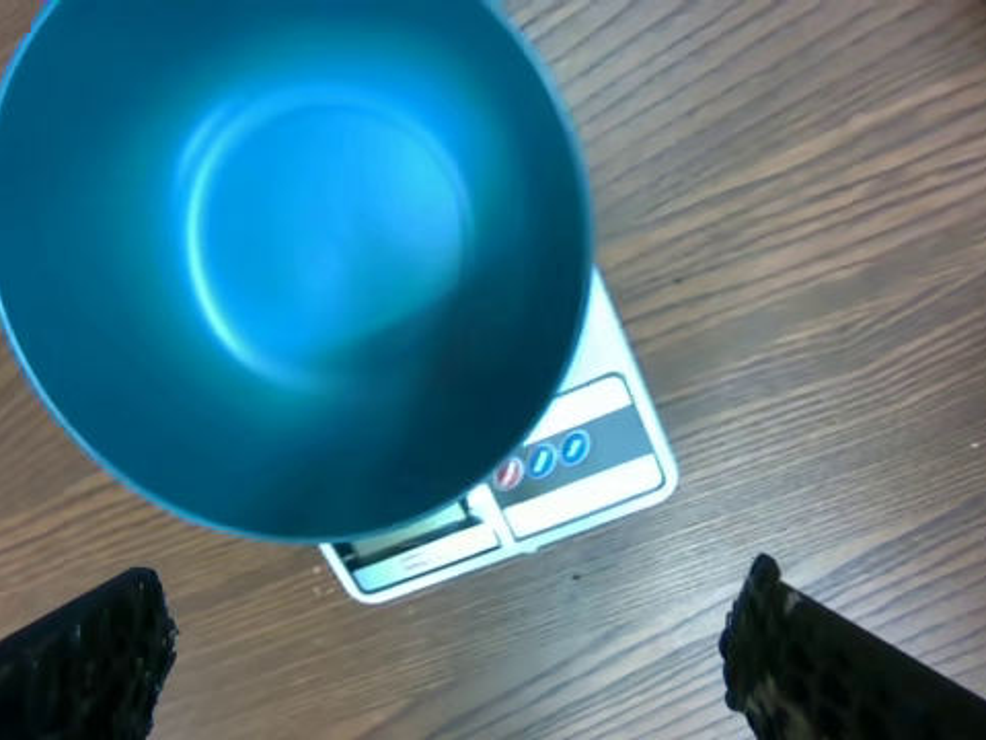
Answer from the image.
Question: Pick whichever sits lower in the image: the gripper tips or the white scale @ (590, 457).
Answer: the gripper tips

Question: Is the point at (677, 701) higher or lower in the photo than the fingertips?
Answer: lower

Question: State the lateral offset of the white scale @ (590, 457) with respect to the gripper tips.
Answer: right 5.3 centimeters

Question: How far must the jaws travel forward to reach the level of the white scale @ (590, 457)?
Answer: 15.5 centimeters

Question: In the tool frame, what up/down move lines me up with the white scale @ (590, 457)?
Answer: down 7.7 centimeters

